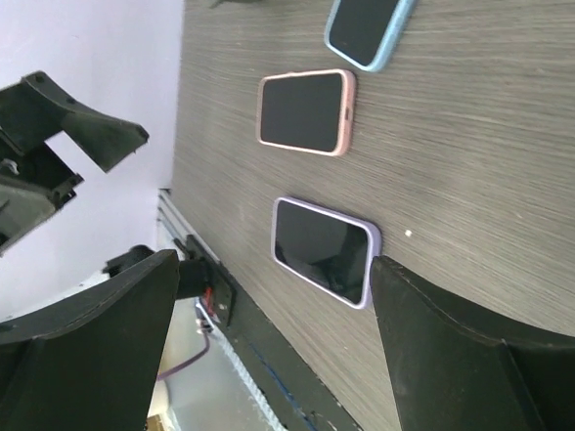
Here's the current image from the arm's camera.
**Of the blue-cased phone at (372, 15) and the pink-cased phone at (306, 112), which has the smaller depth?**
Comparing the blue-cased phone at (372, 15) with the pink-cased phone at (306, 112), the nearer to the camera is the blue-cased phone.

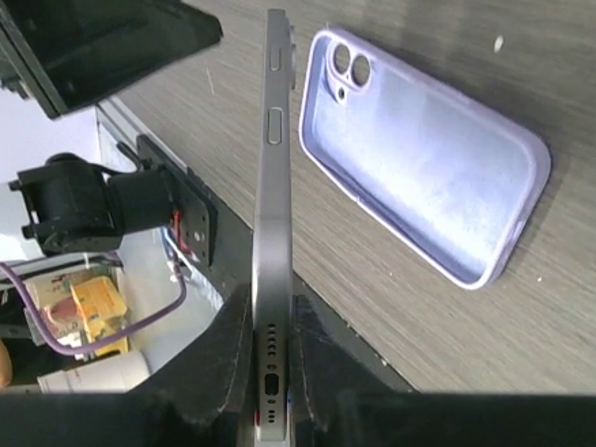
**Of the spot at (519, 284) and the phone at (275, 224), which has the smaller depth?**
Comparing the spot at (519, 284) with the phone at (275, 224), the nearer to the camera is the phone at (275, 224).

